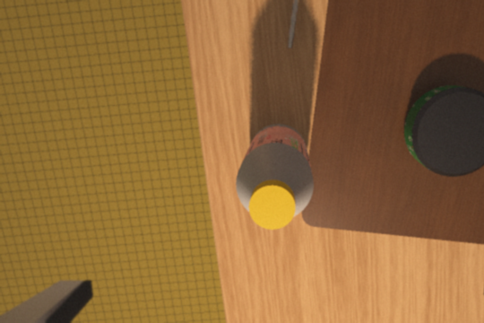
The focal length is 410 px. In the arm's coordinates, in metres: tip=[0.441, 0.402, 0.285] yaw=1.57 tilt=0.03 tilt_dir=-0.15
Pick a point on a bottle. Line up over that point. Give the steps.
Bottle: at (275, 177)
Where the gripper would land: (288, 121)
Error right in the image ≈ -0.009 m
Error up in the image ≈ -0.018 m
Image right, in the arm's axes = (cos(yaw), sin(yaw)) = (cos(1.57), sin(1.57)) = (0.001, 1.000)
Image up, in the arm's axes = (-sin(yaw), cos(yaw)) = (-1.000, 0.001)
Move = error right × image right + error up × image up = -0.009 × (0.001, 1.000) + (-0.018) × (-1.000, 0.001) = (0.018, -0.009) m
New position = tip + move = (0.441, 0.402) + (0.018, -0.009) = (0.459, 0.393) m
Distance to move = √(0.018² + (-0.009)²) = 0.02012 m
Lined up to begin with (within 0.02 m)? 0.02012 ≥ 0.02, so no
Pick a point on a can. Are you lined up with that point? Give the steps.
Can: at (453, 130)
Where the gripper would land: (288, 121)
Error right in the image ≈ 0.153 m
Error up in the image ≈ -0.004 m
Image right, in the arm's axes = (cos(yaw), sin(yaw)) = (cos(1.57), sin(1.57)) = (0.001, 1.000)
Image up, in the arm's axes = (-sin(yaw), cos(yaw)) = (-1.000, 0.001)
Move = error right × image right + error up × image up = 0.153 × (0.001, 1.000) + (-0.004) × (-1.000, 0.001) = (0.004, 0.153) m
New position = tip + move = (0.441, 0.402) + (0.004, 0.153) = (0.445, 0.555) m
Distance to move = √(0.004² + 0.153²) = 0.153 m
Lined up (within 0.02 m)? 0.153 ≥ 0.02, so no
